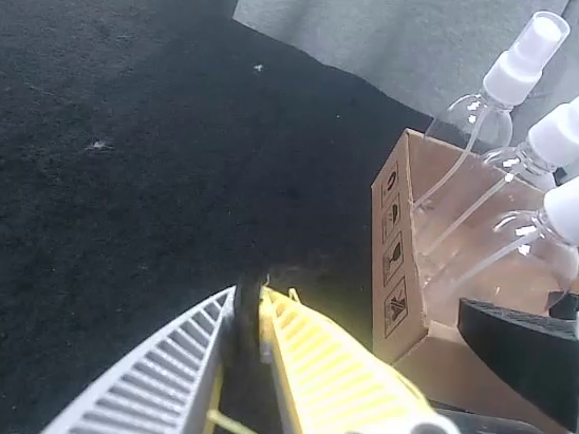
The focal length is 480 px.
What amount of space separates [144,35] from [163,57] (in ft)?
0.084

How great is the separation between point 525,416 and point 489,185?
112 mm

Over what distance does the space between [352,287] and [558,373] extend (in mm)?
130

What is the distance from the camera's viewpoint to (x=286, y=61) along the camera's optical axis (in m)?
0.384

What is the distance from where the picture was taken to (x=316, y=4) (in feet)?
1.974

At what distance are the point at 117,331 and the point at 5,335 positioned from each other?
40 millimetres

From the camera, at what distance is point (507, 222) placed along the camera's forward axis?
0.208 meters

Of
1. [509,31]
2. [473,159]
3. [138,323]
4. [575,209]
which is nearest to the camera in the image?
[575,209]

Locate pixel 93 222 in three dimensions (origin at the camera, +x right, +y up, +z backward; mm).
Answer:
(-93, -2, -229)

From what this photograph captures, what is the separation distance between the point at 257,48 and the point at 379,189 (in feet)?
0.529

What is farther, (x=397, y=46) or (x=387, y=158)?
(x=397, y=46)

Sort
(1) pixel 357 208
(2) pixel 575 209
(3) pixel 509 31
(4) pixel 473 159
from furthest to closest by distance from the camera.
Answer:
(3) pixel 509 31 → (1) pixel 357 208 → (4) pixel 473 159 → (2) pixel 575 209

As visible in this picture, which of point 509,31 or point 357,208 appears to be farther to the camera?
point 509,31

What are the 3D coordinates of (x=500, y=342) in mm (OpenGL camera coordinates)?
(69, -41, -159)

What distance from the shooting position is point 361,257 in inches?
10.85

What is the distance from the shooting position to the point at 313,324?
0.118 m

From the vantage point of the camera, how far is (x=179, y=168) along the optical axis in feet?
0.888

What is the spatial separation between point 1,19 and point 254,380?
0.886ft

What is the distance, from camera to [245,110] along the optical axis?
0.325 metres

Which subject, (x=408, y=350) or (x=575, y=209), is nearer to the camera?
(x=575, y=209)

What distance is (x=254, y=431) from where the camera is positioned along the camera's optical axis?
19.4 centimetres

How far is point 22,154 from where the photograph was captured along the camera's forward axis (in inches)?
9.44

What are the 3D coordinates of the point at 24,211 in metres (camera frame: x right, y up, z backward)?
(-0.121, 0.002, -0.220)
